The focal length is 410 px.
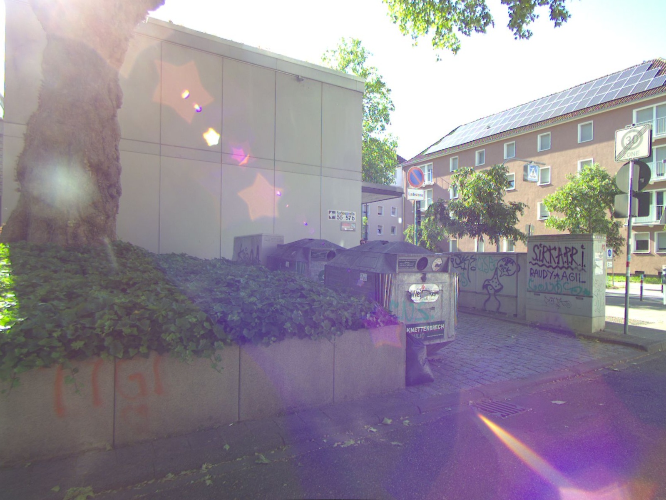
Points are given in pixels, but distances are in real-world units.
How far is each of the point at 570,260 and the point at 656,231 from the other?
26.1 metres

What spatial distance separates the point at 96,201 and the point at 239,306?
3.91m

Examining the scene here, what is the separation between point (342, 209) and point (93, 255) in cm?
923

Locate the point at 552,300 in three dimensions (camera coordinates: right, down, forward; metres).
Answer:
(4.62, 1.02, 8.59)

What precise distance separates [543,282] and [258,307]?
7131 mm

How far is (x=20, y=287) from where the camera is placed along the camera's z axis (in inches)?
155

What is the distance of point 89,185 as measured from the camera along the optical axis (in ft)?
20.8

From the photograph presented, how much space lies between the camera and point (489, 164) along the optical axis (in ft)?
56.7

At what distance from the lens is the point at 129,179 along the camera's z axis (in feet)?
35.2

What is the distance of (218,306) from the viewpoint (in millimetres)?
3782

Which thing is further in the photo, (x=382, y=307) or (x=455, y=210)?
(x=455, y=210)

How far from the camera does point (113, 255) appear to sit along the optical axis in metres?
5.97

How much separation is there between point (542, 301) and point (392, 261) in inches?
203

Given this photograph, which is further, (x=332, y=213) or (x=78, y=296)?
(x=332, y=213)

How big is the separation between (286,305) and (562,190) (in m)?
23.2

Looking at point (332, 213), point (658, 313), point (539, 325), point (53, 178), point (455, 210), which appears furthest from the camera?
point (455, 210)

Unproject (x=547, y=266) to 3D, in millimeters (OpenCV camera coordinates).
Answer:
(4555, 347, 8679)

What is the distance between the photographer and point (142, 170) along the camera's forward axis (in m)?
10.9

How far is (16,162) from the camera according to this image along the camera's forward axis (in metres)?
5.99

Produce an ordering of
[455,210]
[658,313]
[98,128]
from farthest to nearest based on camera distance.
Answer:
[455,210] > [658,313] > [98,128]

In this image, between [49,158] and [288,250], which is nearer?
[49,158]

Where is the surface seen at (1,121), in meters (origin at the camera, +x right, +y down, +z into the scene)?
(-7.53, -2.80, 9.39)

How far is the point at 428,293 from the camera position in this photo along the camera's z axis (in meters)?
5.68
